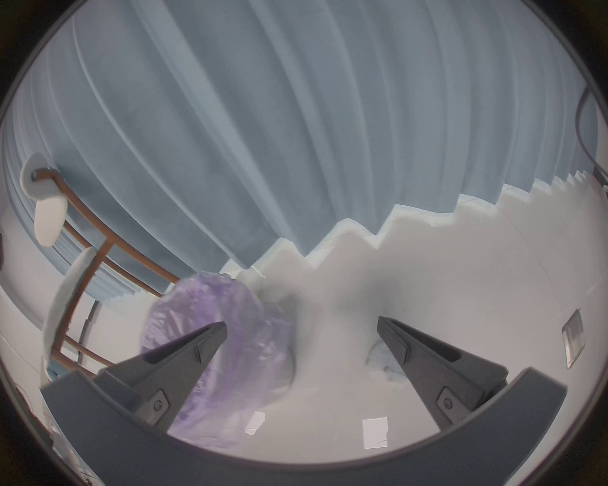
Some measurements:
From the camera, how far is point (274, 237)? (in cm) No need to be exact. 52cm
Along the viewing direction, how far away is point (222, 214)? (in cm) No need to be exact. 38cm
dist point (242, 304) to point (376, 146)? (in cm) No need to be exact. 33cm
what depth is point (376, 146) at
(in cm) No need to be exact. 25cm
